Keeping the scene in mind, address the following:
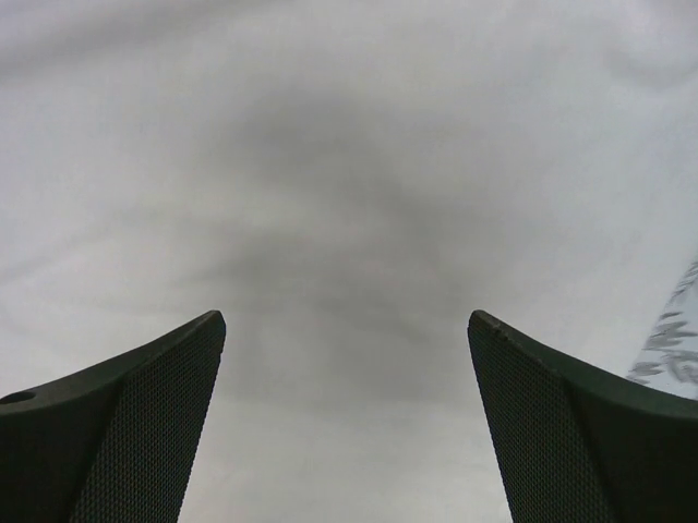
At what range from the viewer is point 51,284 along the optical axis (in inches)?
7.72

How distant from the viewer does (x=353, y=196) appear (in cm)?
17.5

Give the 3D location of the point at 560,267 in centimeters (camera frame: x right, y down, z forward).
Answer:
(8.8, 0.0, 17.8)

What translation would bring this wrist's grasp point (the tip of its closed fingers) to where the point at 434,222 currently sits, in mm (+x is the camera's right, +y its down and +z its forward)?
(36, -37, 27)

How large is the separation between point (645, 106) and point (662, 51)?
0.018 m

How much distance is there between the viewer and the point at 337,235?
180mm

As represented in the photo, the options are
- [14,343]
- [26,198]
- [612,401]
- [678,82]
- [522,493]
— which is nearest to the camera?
[612,401]

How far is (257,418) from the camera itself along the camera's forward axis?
0.689 ft

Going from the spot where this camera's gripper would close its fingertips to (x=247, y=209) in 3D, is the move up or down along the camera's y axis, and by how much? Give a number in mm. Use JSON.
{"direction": "up", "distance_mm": 43}

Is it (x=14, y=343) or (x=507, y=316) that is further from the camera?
(x=14, y=343)

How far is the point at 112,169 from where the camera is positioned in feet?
0.586

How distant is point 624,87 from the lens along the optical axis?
15.7cm

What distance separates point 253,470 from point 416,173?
16.8 cm

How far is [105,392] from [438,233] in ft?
0.438

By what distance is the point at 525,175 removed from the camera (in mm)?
168

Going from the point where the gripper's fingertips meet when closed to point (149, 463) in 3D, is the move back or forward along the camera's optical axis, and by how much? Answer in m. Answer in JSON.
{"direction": "back", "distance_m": 0.055}

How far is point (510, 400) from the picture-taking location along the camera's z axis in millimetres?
111

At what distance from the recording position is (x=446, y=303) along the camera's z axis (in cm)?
18.6

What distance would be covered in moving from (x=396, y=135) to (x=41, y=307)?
0.181 meters

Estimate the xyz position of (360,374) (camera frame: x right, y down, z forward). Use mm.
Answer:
(5, 50, 199)

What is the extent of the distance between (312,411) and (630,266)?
0.155m

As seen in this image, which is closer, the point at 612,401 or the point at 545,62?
the point at 612,401

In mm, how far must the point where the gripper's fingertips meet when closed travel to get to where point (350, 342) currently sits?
48

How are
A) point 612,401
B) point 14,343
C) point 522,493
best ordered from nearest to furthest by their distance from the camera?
point 612,401
point 522,493
point 14,343

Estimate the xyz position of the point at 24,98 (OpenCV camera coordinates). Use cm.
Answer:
(-13.2, -6.8, 17.3)

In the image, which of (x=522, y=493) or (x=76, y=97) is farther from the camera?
(x=76, y=97)

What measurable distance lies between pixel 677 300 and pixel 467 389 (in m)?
0.096
